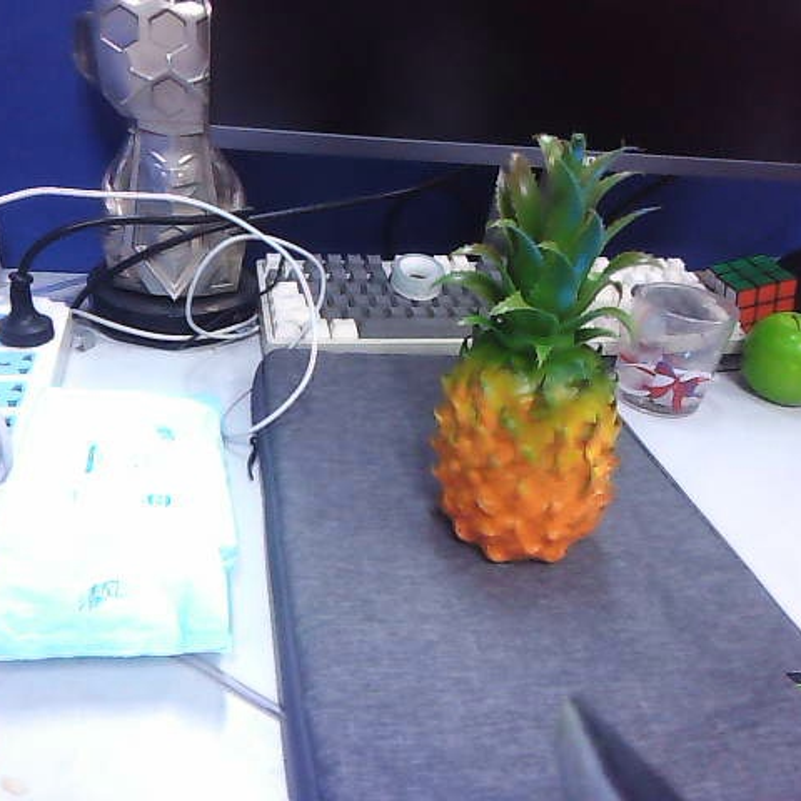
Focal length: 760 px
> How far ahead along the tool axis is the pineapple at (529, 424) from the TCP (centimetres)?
26.0 cm
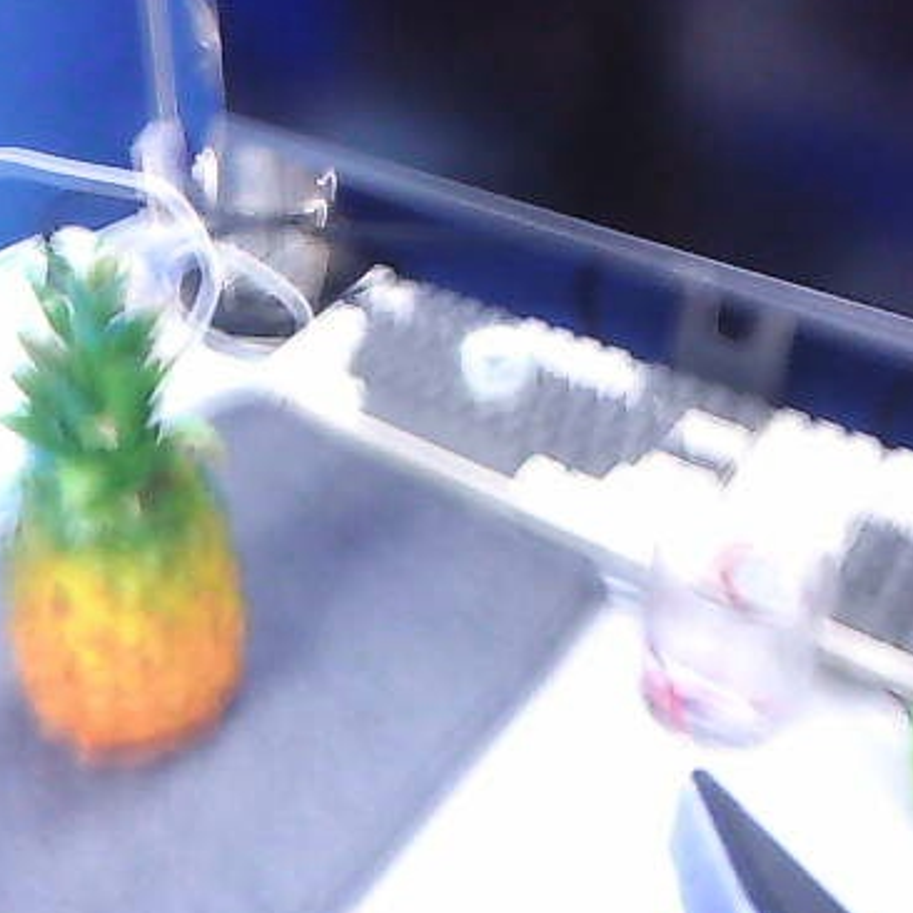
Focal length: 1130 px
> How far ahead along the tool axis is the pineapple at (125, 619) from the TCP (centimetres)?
26.7 cm
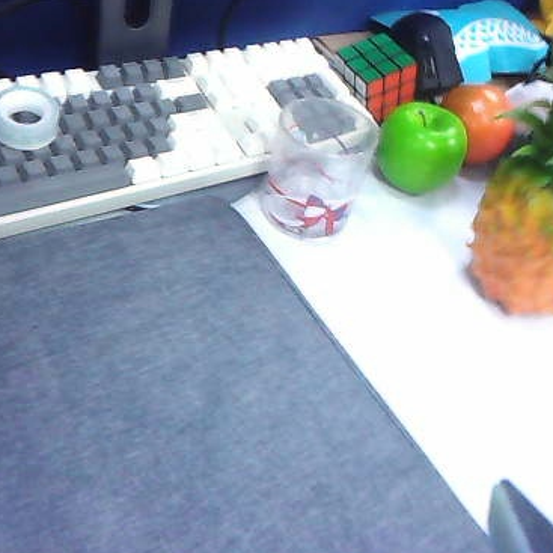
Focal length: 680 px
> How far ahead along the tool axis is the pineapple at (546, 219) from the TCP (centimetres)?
36.3 cm
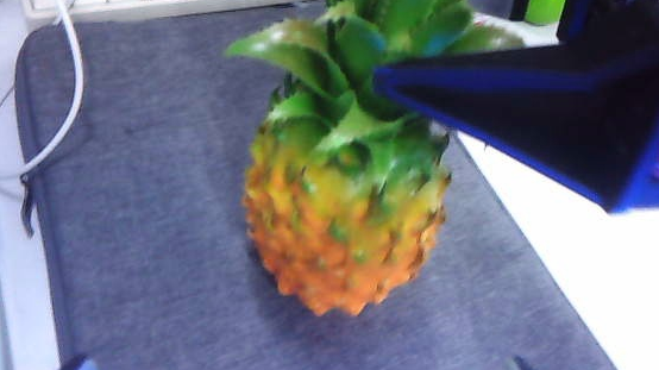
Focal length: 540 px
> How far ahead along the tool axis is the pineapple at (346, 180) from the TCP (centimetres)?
11.6 cm
